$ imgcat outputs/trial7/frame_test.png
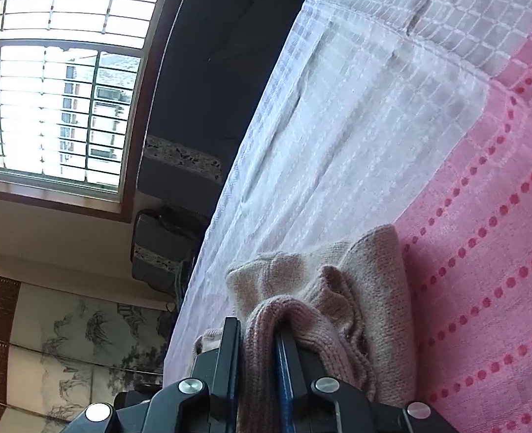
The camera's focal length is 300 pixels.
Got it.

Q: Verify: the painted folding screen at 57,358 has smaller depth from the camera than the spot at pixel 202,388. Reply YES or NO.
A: NO.
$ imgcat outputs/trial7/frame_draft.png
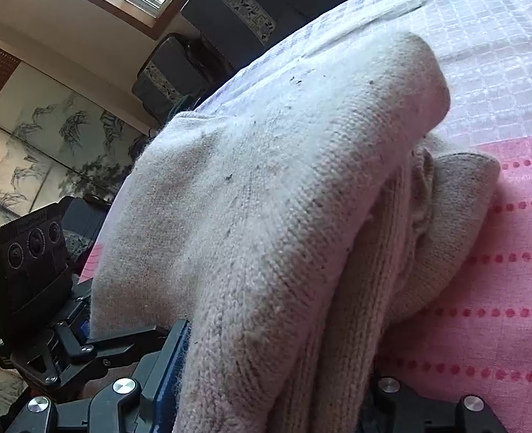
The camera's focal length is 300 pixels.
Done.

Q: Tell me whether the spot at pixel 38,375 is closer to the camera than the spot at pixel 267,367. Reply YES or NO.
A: NO.
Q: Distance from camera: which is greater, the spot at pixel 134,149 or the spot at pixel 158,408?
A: spot at pixel 134,149
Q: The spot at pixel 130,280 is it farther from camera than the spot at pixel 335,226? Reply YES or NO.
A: YES.
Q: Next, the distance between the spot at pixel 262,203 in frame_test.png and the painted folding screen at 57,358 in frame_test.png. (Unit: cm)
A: 214.3
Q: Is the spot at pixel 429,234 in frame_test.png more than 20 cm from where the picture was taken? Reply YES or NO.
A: NO.
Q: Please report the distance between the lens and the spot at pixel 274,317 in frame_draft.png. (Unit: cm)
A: 6.7
